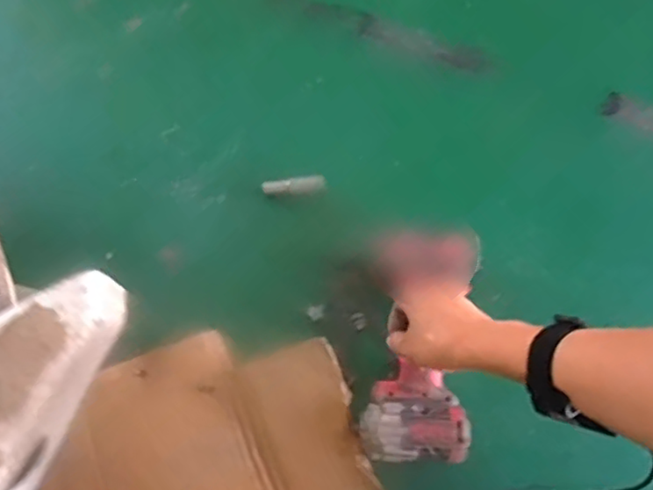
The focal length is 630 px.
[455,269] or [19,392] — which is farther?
[455,269]

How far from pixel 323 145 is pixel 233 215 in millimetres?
158

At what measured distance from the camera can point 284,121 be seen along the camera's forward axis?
2.852 feet

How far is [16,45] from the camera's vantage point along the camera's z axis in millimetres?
909

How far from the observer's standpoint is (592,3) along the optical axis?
1180 mm

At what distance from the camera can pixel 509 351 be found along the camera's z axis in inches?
19.88

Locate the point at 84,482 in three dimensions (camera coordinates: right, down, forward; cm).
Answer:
(-27.4, 26.9, 68.4)

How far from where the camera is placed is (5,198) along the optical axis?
0.804 meters

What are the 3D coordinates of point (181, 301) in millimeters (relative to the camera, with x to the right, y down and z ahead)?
(-202, 79, 860)

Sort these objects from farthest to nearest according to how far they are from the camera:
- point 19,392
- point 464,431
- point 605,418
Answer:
point 464,431
point 605,418
point 19,392

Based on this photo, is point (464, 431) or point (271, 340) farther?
point (271, 340)

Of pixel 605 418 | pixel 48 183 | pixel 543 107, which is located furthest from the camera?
pixel 543 107

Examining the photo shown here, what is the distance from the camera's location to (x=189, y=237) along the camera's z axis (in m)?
0.872

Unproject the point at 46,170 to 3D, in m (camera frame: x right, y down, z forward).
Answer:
(-0.375, -0.099, 0.832)

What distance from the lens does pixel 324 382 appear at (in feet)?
2.325

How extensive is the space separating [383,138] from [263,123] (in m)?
0.165

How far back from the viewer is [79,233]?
827 mm

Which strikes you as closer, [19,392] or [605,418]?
[19,392]

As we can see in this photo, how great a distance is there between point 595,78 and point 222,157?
2.468ft

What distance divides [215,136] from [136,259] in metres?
0.203

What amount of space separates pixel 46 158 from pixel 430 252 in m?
0.519

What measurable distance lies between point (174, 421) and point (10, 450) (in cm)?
46.8

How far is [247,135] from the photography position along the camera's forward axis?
2.870ft
